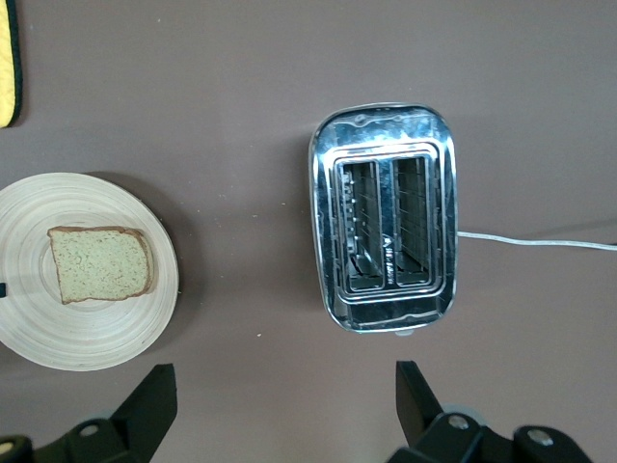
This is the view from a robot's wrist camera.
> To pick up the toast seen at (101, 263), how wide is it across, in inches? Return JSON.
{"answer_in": 5.9}
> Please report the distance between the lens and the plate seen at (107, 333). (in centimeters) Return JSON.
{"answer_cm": 58.5}
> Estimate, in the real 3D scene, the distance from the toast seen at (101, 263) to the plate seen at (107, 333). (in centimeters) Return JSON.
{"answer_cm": 11.3}
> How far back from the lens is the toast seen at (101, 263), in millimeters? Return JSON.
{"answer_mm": 566}
